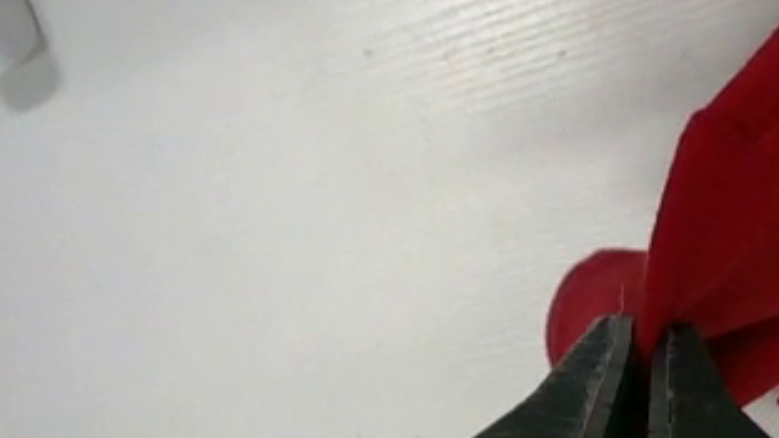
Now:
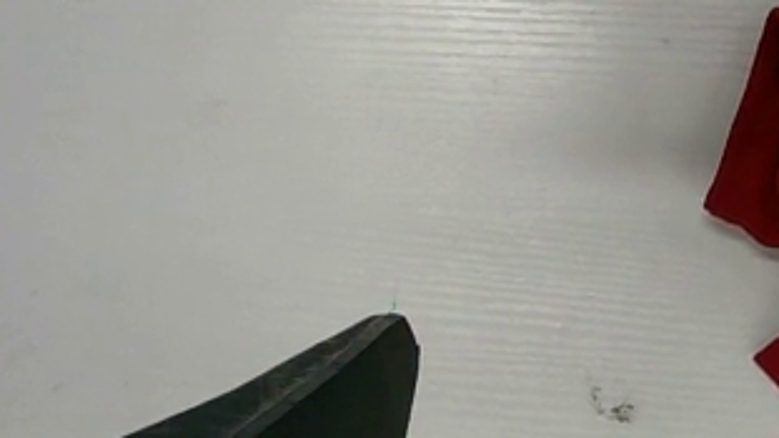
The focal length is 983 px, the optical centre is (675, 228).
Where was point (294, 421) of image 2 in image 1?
on the gripper
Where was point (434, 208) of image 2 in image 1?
[415, 269]
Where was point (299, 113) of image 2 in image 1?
[282, 224]
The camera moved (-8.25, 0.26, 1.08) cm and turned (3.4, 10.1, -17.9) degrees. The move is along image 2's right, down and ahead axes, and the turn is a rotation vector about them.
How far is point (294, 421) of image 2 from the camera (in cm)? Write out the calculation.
In image 1: it moves with the camera, so can't triangulate
Depth ≈ 10.6 cm
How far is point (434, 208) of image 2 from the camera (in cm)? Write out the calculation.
In image 1: (415, 269)
Lens distortion: small
With the camera's turn undone = (415, 269) rotated by (-3.4, -10.1, 17.9) degrees = (211, 216)
Shift in x = 211 - 434 = -223 px
Pixels from centre = 211 - 675 = -464 px
Depth = (focal length × move right - pixels from centre × move ahead) / shift = (983 × (-8.25) - (-464) × 1.08) / (-223) = (-8109.75 - (-501.12)) / (-223) = -7608.63 / (-223) = 34.1 cm
